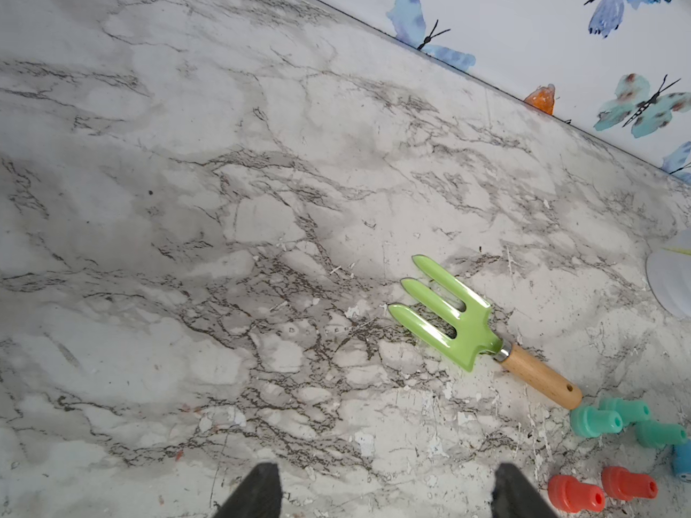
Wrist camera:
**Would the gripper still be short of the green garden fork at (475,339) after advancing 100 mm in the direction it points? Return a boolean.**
True

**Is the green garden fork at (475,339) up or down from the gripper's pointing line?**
Down

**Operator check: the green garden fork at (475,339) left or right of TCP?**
right

